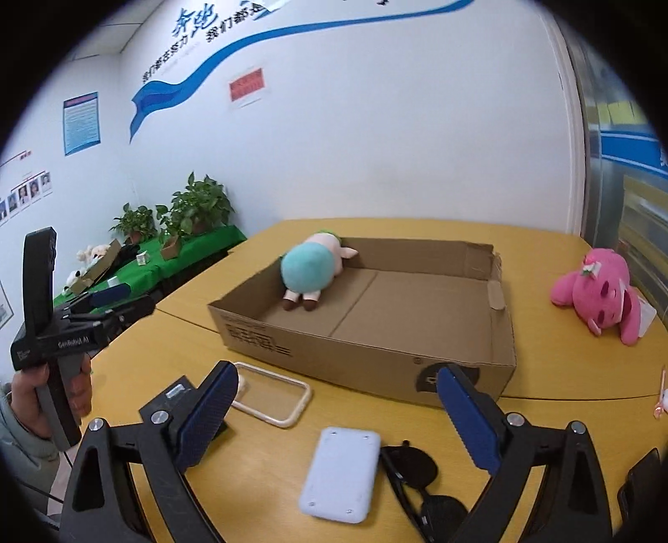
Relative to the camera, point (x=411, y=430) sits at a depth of 23.9 centimeters.
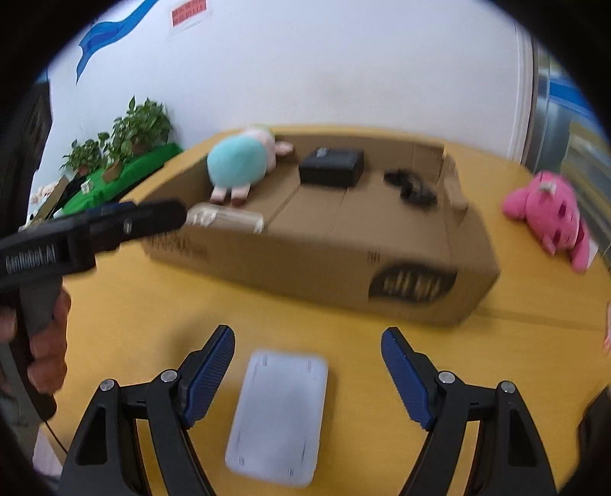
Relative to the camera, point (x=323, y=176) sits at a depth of 37.5 centimeters.
